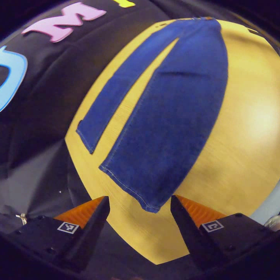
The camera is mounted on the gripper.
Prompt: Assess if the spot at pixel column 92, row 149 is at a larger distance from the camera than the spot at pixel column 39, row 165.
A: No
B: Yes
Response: A

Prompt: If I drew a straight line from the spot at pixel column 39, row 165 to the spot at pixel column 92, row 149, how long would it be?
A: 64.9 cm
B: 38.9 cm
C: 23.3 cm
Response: B

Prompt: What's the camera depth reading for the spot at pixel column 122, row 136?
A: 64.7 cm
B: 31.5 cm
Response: B

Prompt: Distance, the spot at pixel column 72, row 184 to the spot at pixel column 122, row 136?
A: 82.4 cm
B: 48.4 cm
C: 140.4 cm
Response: B

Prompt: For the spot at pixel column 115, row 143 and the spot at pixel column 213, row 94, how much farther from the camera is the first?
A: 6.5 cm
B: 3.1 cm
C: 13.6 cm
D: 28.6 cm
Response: C

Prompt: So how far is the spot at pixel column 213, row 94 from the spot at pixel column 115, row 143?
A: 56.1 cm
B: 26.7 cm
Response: B

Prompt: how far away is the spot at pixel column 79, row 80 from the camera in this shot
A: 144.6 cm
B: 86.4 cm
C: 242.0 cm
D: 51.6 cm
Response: D

